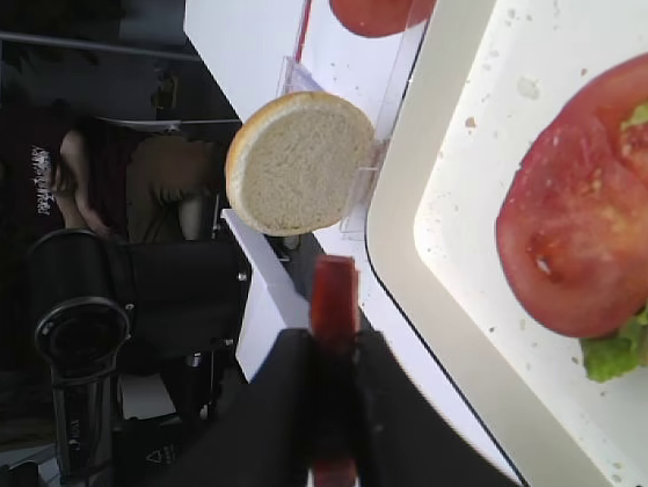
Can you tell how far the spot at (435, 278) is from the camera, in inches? 11.0
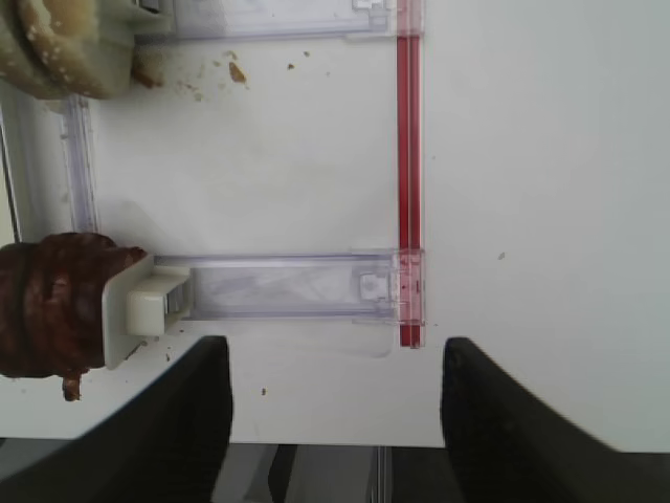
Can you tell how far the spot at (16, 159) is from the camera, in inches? 9.5
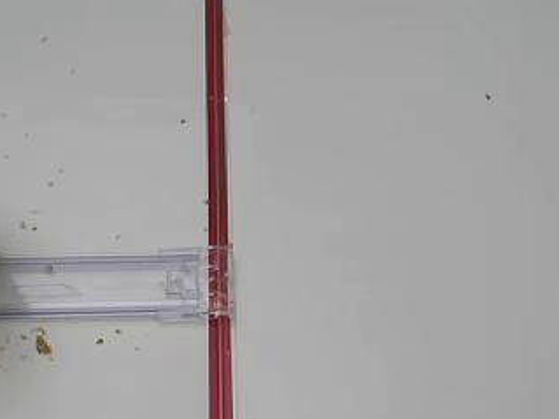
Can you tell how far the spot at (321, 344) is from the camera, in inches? 15.3
